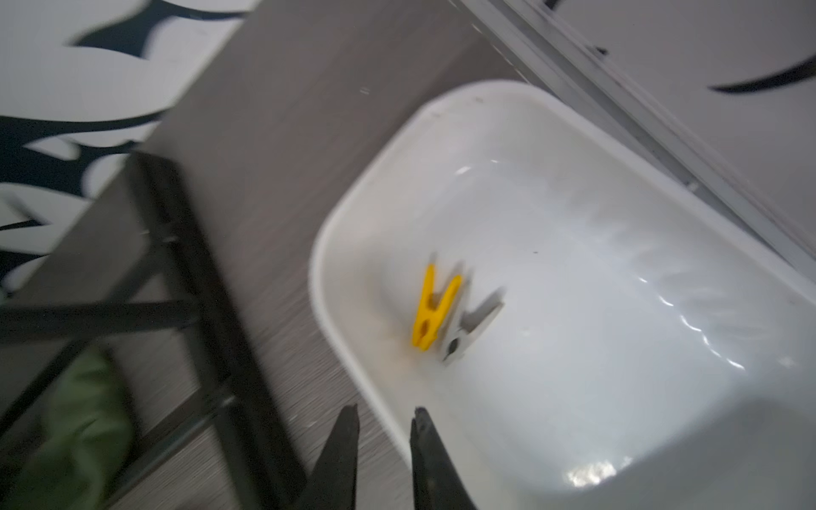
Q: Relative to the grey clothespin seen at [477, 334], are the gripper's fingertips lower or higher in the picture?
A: Lower.
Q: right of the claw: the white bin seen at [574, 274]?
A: Yes.
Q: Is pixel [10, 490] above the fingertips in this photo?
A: No.
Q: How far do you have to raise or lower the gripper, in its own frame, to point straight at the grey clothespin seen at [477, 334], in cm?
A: down 4.3
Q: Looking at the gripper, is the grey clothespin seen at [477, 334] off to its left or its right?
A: right
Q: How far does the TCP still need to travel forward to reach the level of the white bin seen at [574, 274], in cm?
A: 9.5
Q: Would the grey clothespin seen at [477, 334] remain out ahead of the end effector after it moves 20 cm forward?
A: No.
